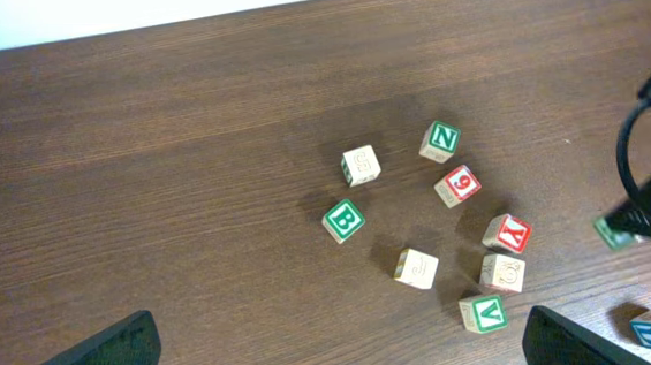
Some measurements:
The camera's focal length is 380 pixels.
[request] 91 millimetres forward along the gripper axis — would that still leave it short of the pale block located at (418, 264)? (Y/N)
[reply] Y
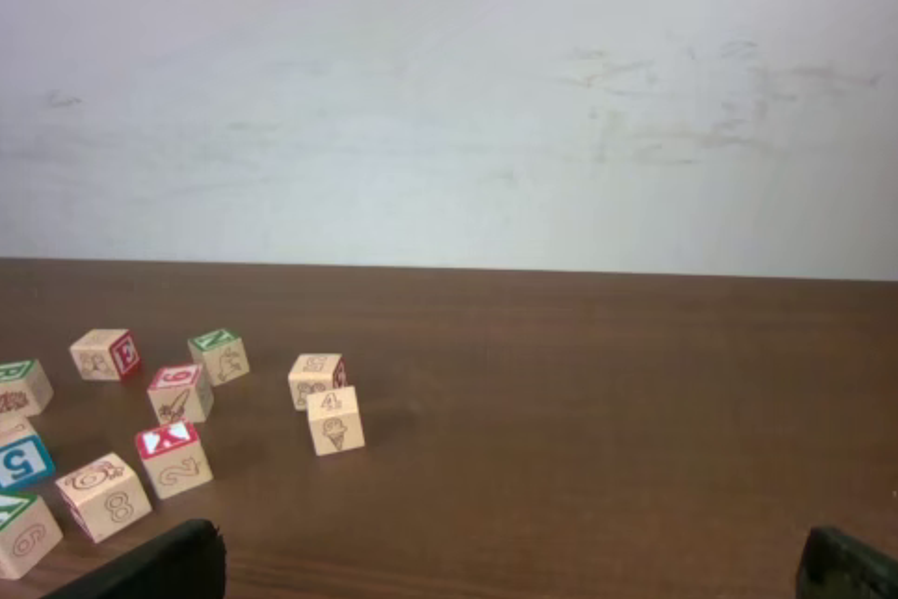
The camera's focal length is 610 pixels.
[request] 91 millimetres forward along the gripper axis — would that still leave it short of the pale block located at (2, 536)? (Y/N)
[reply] Y
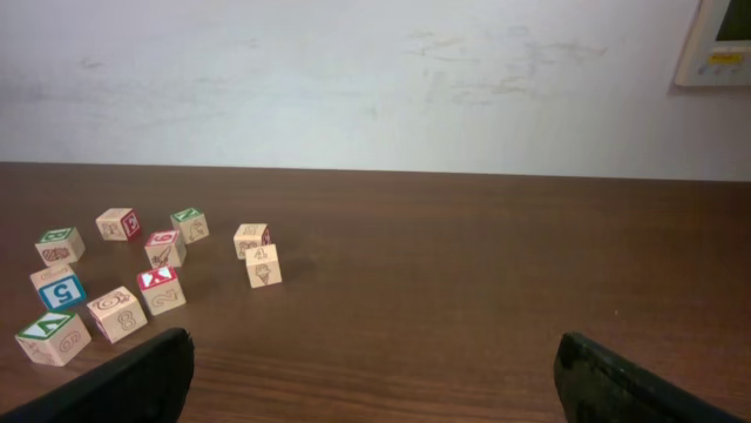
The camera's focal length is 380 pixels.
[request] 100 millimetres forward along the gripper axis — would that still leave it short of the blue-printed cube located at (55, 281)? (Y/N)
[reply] Y
